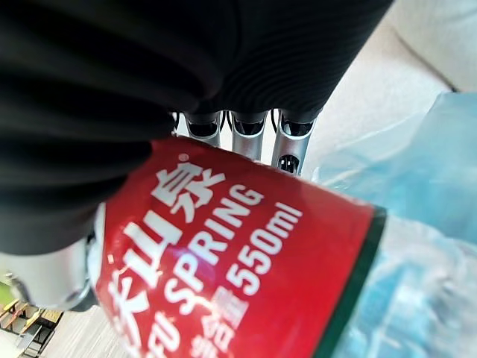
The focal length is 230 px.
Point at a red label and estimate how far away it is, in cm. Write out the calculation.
Pixel: (229, 253)
Opposite edges: (104, 223), (332, 312)
Apparent size = sqrt((332 - 104)^2 + (312 - 223)^2) = 245 px
Real size: about 7.1 cm
Depth = focal length * real size / apparent size = 230 * 7.1 / 245 = 6.7 cm
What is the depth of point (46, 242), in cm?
6.2
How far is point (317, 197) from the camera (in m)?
0.076
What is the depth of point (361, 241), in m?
0.067
